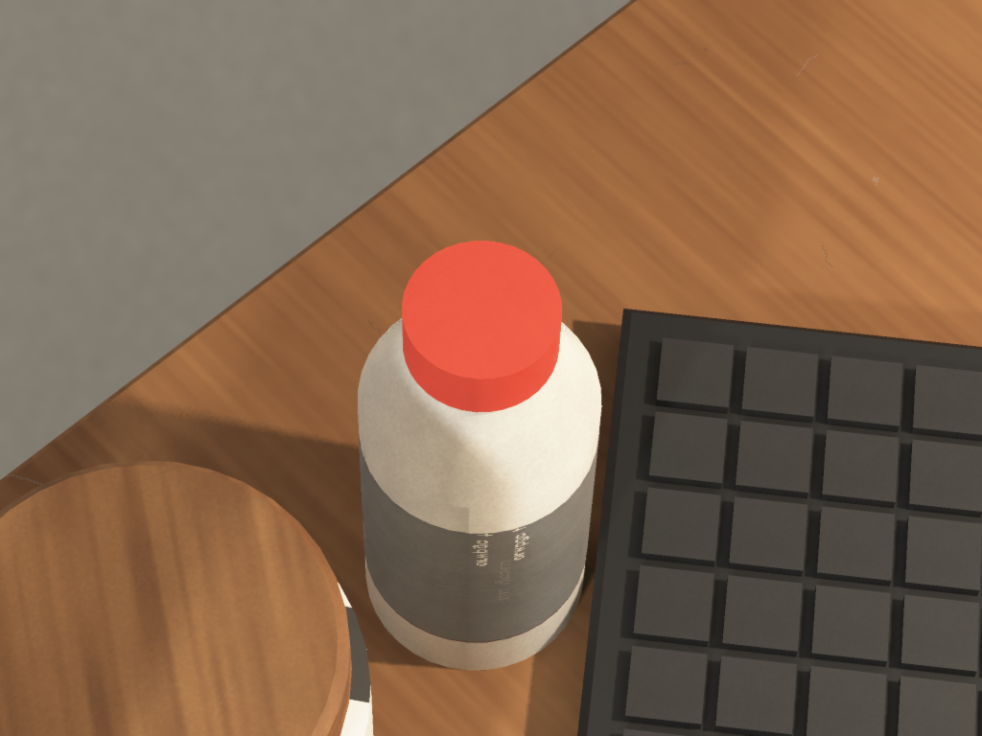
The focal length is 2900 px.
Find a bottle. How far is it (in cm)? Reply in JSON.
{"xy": [478, 460], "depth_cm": 55.4}
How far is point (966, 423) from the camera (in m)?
0.642
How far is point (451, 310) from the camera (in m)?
0.542
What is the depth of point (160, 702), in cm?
48.2
